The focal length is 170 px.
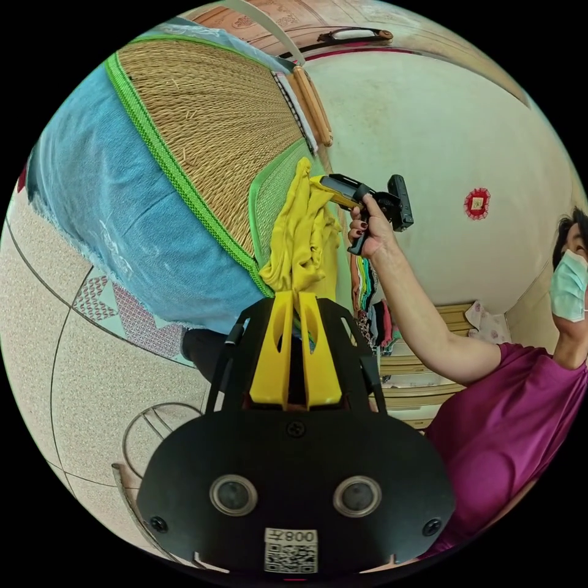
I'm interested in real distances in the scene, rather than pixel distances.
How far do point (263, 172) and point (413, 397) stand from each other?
2.702 meters

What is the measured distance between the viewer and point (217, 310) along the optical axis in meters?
0.272

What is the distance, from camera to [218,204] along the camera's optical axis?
0.532 feet

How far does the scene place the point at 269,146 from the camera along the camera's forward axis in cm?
27.6

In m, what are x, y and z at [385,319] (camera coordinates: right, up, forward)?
(1.025, -0.230, 1.809)

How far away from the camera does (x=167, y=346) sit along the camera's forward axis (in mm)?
710

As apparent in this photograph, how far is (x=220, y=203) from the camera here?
164 millimetres

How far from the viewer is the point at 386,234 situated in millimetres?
302

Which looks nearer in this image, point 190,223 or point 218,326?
point 190,223

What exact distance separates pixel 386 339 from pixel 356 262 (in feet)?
3.127

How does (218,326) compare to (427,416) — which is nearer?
(218,326)

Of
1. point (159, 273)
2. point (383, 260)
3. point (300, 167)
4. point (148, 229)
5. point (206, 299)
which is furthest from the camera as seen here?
point (300, 167)

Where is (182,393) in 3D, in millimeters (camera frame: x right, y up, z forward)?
(-641, -529, 751)

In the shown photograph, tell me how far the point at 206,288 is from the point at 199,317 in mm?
129

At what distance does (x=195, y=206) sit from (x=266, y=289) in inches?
5.56

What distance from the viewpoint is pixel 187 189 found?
0.122 metres

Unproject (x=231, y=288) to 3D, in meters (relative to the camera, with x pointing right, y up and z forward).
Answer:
(-0.091, 0.015, 0.232)

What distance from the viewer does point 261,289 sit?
23.6cm

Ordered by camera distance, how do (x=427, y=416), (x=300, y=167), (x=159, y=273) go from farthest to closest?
(x=427, y=416) → (x=300, y=167) → (x=159, y=273)

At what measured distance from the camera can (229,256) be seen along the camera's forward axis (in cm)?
19.1

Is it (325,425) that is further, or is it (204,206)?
(204,206)

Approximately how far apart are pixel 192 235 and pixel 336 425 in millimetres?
196

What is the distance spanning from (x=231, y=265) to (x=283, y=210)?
164 mm
